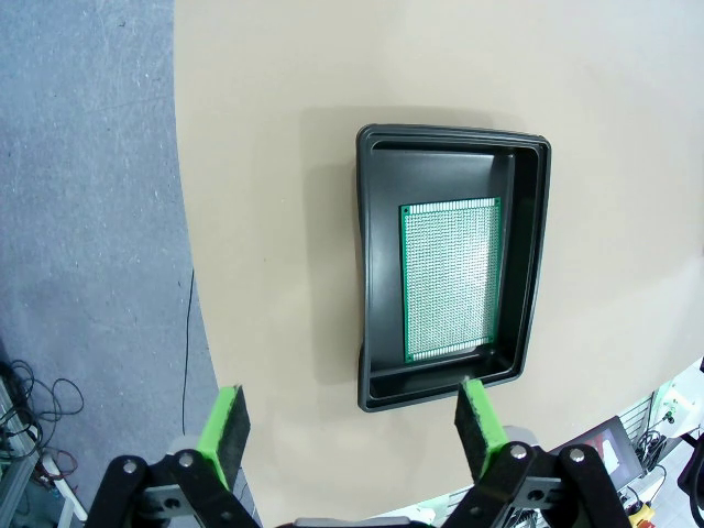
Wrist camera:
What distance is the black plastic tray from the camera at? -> 24.9 centimeters.
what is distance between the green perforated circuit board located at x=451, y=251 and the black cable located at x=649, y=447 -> 95.7 centimeters.
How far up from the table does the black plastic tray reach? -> 3.4 centimeters.
